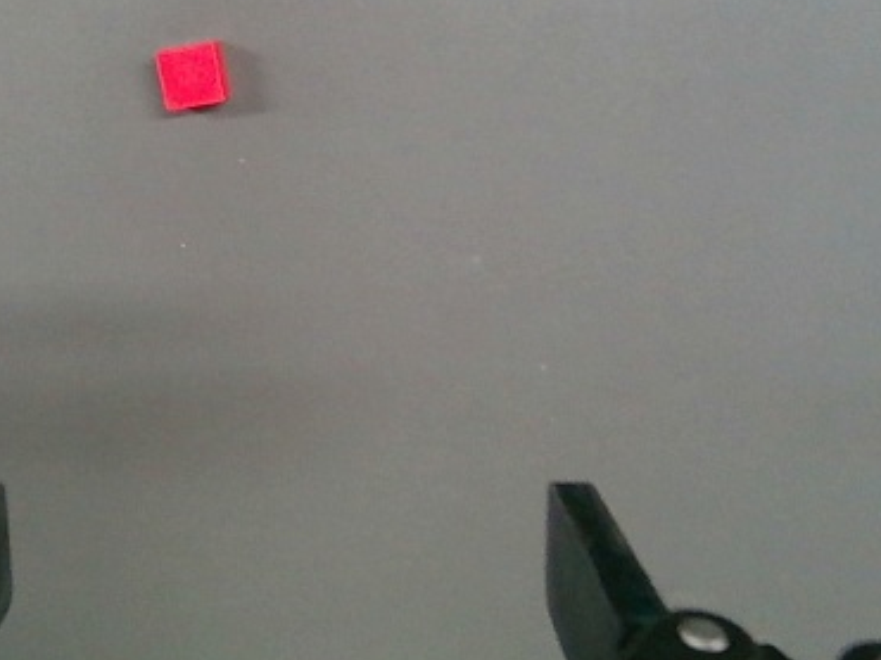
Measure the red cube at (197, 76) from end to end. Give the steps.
Actual size ≈ 4.3 cm
Opposite edges: (159, 83), (227, 71)
Size in the image = √((227 − 159)² + (83 − 71)²) = 69 px
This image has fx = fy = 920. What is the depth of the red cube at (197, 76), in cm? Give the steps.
Distance = focal length × actual size / size in the image = 920 × 4.3 / 69 = 57.3 cm
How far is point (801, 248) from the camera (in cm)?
59.7
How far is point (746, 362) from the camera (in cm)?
60.9
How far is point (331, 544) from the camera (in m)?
0.630
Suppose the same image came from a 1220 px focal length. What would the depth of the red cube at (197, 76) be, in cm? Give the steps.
Distance = focal length × actual size / size in the image = 1220 × 4.3 / 69 = 76.0 cm
